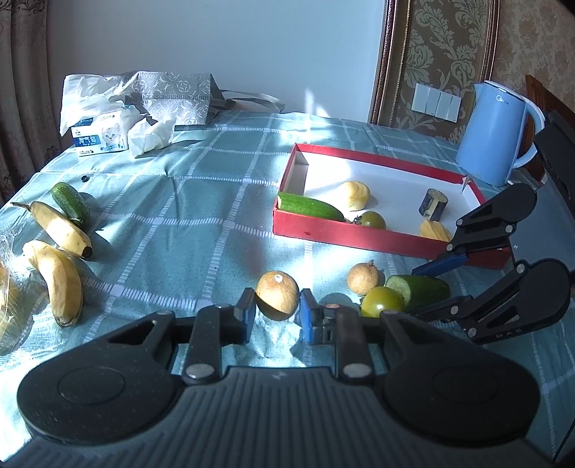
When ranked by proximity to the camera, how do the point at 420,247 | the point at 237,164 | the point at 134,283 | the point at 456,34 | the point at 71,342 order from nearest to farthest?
the point at 71,342 < the point at 134,283 < the point at 420,247 < the point at 237,164 < the point at 456,34

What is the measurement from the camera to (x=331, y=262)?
26.7 cm

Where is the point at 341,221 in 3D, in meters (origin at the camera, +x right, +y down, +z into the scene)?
(0.068, -0.008, 0.286)

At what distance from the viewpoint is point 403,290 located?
206 mm

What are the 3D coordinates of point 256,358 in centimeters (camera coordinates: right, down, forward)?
(-1.7, 9.6, 18.2)

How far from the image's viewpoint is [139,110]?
19.83 inches

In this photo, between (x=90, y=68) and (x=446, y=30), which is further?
(x=90, y=68)

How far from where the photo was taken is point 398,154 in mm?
510

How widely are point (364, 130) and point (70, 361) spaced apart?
2.238 ft

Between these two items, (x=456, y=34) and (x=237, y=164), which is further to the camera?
(x=456, y=34)

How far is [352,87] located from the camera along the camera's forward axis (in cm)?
73.1

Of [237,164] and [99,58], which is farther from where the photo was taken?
[99,58]

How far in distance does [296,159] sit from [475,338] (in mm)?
357

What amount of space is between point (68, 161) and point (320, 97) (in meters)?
0.73

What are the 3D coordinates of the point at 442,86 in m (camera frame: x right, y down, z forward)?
(0.505, -0.436, 0.626)

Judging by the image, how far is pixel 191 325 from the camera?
88 mm

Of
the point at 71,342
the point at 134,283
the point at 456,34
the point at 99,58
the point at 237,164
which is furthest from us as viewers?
the point at 99,58

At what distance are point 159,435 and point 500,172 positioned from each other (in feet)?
2.32

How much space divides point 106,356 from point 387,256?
0.909ft

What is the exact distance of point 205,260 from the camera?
249 millimetres

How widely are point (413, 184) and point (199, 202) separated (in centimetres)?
33.3

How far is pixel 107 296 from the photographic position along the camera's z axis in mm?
208

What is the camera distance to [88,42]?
2.029 ft
